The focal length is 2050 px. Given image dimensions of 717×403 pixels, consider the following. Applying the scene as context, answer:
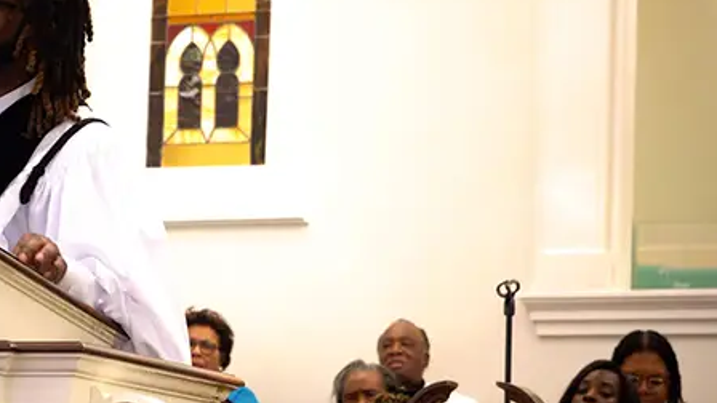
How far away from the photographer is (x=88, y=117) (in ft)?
13.6

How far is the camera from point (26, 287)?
3433 millimetres

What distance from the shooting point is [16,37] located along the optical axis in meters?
4.05

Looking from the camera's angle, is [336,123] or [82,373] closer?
[82,373]

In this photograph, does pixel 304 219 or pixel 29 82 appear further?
pixel 304 219

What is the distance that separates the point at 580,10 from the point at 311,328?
1839 mm

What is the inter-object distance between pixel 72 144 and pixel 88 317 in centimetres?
45

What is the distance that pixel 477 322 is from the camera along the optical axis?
9021 mm

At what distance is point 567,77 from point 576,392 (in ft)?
9.41

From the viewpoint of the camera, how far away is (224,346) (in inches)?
320

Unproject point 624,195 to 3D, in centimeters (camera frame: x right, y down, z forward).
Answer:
(115, -2, 895)

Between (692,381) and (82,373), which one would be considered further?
(692,381)

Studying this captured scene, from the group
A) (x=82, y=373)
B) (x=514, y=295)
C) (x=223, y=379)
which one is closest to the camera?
(x=82, y=373)

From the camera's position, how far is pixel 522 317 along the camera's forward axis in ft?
29.2

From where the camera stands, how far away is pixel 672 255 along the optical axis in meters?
8.76

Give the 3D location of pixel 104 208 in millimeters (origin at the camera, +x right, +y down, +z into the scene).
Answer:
(-487, 14, 3923)

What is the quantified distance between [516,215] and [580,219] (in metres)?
0.31

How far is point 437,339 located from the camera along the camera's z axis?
905 centimetres

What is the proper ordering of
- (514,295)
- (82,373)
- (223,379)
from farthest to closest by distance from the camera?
(514,295) → (223,379) → (82,373)

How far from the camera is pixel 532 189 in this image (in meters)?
9.07

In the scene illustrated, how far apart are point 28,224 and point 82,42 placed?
0.42m

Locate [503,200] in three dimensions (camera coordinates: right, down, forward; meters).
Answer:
(0.63, 0.00, 9.09)

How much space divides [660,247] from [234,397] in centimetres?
207
